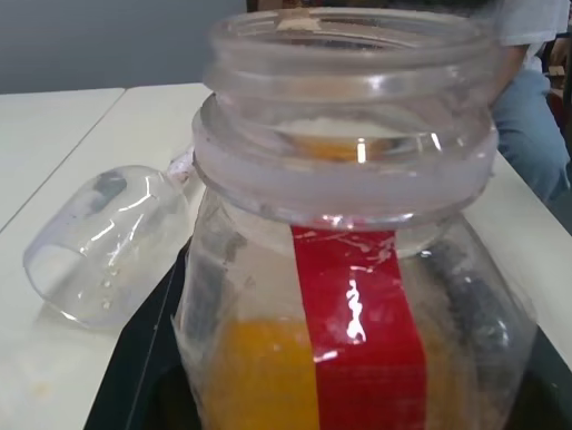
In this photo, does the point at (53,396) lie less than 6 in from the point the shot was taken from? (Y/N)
N
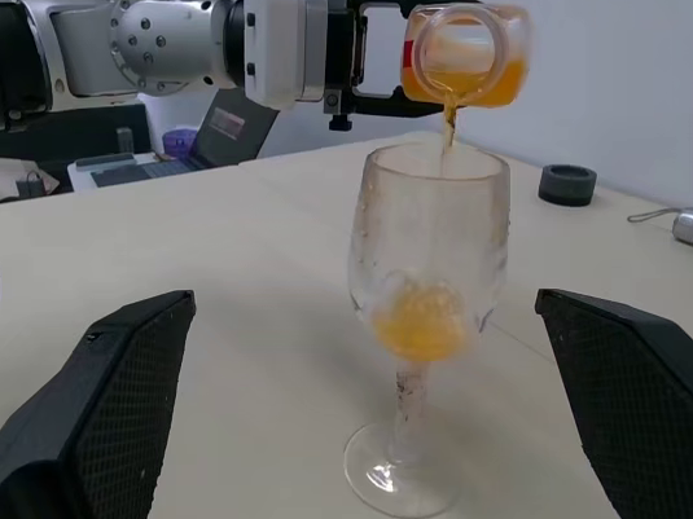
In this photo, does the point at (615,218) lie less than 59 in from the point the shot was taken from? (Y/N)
Y
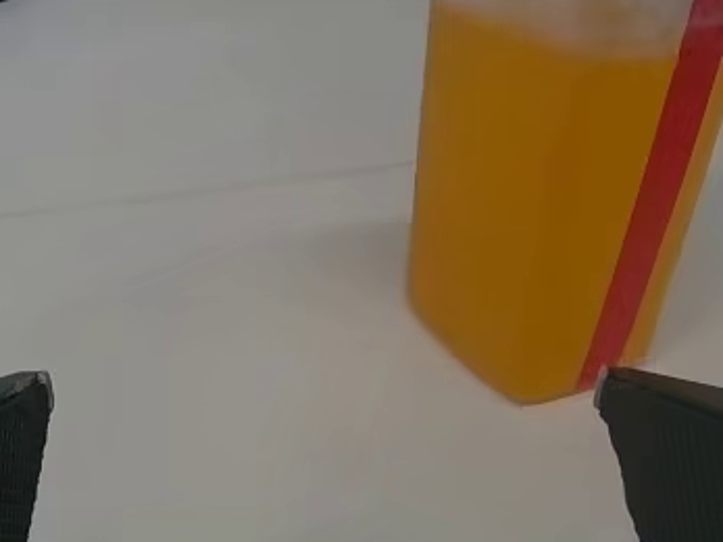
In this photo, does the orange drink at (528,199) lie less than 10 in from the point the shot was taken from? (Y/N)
Y
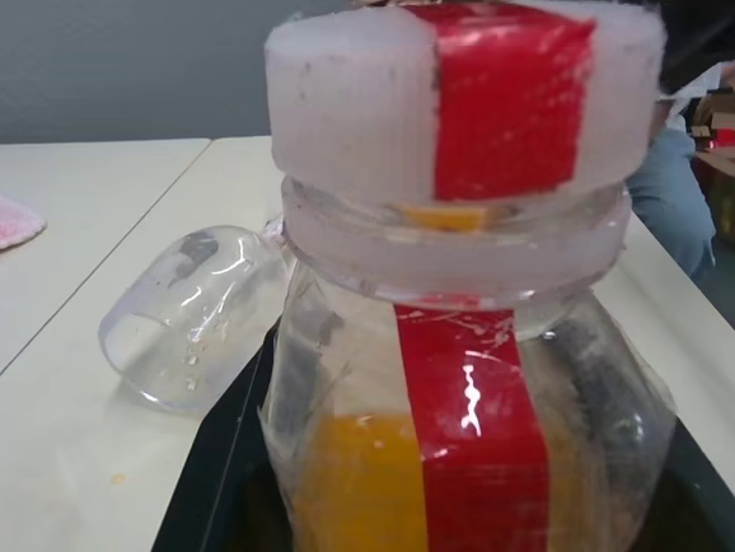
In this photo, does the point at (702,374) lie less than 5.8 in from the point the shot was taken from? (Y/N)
N
